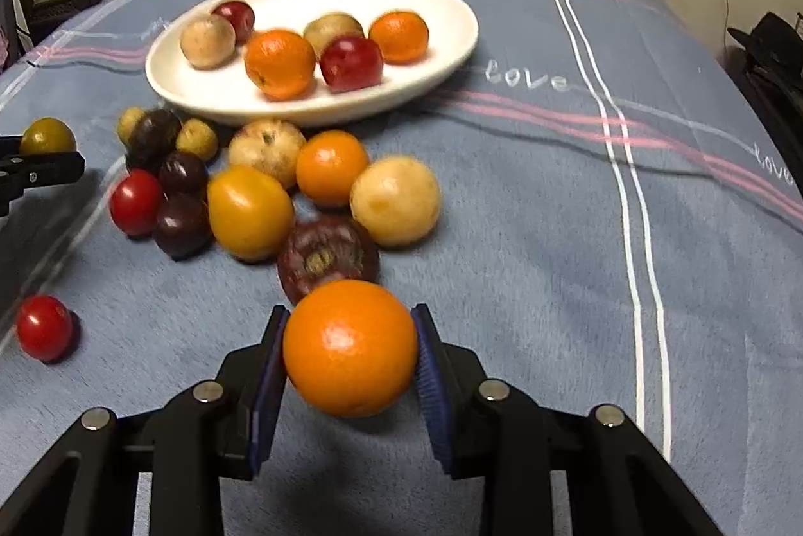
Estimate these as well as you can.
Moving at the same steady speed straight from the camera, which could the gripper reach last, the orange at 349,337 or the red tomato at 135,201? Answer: The red tomato
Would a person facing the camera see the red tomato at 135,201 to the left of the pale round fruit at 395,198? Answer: No
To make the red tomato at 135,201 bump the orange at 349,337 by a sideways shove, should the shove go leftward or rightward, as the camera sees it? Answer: Rightward
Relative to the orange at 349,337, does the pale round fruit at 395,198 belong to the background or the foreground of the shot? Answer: The background
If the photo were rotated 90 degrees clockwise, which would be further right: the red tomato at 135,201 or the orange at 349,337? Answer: The red tomato
